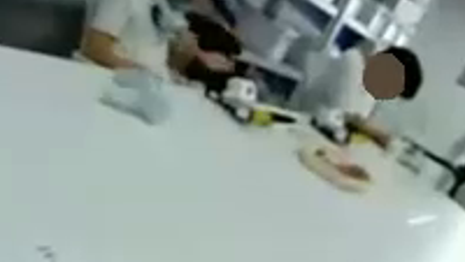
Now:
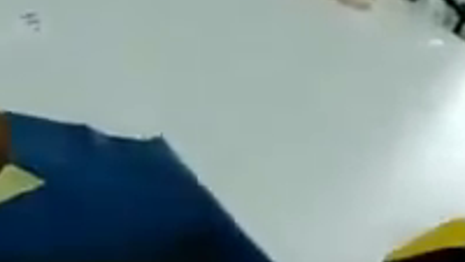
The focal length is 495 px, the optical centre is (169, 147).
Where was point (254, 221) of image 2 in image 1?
out of view
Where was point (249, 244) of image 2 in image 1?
out of view
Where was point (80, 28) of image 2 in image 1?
out of view
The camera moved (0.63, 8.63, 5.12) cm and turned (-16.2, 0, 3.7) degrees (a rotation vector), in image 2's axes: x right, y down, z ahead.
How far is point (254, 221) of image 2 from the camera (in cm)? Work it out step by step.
In image 1: out of view, so can't triangulate
Depth ≈ 30.5 cm
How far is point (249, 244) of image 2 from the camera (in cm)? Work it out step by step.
In image 1: out of view, so can't triangulate
Depth ≈ 26.9 cm
